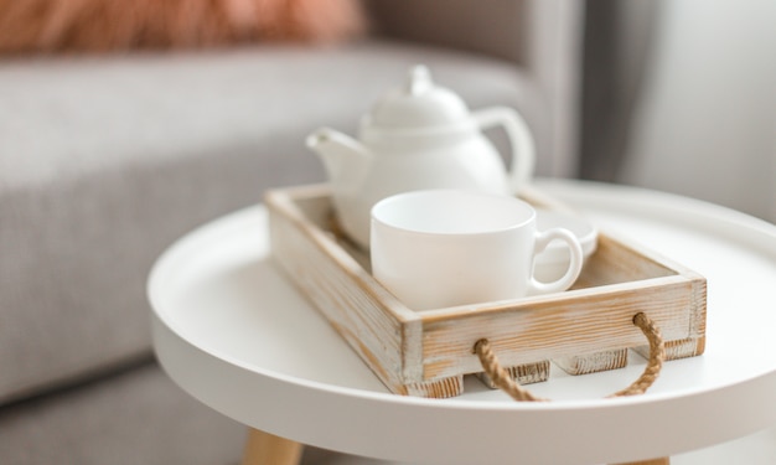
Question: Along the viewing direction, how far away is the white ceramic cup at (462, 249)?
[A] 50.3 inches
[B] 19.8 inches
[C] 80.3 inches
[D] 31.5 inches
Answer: [D]

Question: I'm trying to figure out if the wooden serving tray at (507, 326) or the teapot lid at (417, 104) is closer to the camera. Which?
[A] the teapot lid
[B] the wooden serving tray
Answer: [B]

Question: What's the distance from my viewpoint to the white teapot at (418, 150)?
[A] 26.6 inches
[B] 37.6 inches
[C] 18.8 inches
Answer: [B]

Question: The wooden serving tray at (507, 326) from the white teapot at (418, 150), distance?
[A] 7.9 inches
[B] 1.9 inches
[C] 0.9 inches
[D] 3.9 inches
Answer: [A]

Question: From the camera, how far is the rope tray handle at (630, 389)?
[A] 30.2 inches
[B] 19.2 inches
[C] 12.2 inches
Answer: [A]

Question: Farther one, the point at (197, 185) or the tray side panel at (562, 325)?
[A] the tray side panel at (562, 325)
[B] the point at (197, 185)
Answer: [B]

